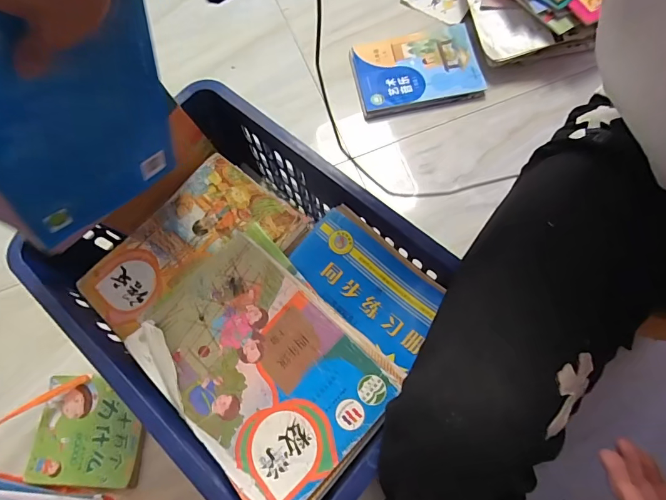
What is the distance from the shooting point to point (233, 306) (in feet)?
1.496

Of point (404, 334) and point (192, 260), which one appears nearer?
point (404, 334)

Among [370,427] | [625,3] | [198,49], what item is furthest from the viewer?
[198,49]

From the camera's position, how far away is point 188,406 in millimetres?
425

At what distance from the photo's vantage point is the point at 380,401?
40.1 centimetres

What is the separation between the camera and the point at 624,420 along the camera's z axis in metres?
0.644

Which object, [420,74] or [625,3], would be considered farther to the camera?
[420,74]

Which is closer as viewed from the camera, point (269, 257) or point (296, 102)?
point (269, 257)

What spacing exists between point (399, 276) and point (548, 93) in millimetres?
644

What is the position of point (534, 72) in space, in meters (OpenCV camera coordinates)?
(0.443, -0.391, 0.878)

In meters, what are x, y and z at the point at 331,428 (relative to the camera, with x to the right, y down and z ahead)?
(-0.002, 0.180, 0.403)

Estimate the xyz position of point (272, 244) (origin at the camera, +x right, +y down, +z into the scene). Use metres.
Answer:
(-0.075, -0.007, 0.494)

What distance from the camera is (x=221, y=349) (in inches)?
17.48

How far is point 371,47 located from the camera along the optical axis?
0.899 meters

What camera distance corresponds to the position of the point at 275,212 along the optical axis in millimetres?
526

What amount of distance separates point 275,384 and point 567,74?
89.5cm

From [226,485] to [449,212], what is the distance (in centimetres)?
60.3

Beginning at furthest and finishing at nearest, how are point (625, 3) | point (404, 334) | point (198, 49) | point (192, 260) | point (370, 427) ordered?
point (198, 49)
point (192, 260)
point (404, 334)
point (370, 427)
point (625, 3)

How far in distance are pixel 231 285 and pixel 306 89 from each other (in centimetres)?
64.4

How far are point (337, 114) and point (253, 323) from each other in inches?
22.91

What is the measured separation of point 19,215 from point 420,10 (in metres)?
0.929

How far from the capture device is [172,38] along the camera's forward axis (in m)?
1.047

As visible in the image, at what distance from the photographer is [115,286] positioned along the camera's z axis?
51.8 centimetres
